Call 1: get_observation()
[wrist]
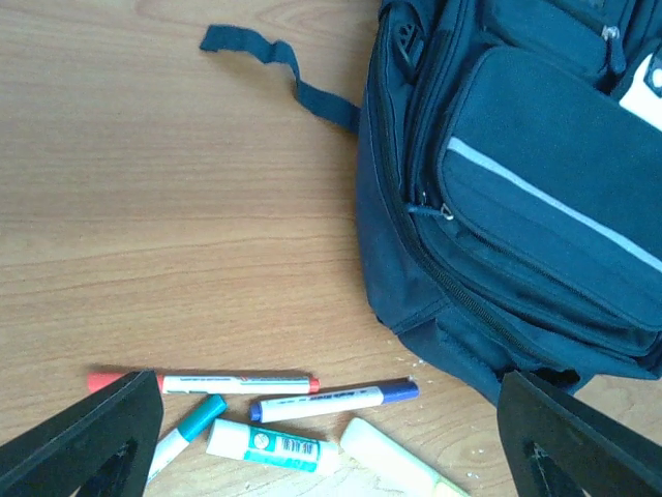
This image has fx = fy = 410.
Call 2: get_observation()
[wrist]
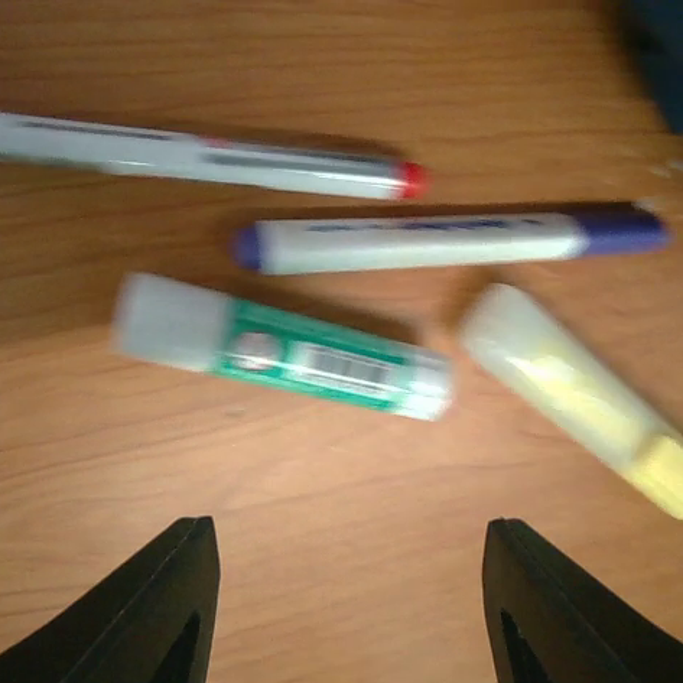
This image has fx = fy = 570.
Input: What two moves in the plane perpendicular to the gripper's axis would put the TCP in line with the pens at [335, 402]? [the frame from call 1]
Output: Needs 4 mm right and 138 mm down to point at the pens at [335, 402].
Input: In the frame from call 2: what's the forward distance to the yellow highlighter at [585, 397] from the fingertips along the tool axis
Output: 73 mm or so.
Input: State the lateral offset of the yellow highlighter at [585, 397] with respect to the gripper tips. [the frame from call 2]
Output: Something like 69 mm right.
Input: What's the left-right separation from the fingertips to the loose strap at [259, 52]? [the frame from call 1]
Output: 57 mm left or so.
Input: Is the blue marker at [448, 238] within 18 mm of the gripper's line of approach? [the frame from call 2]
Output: No.
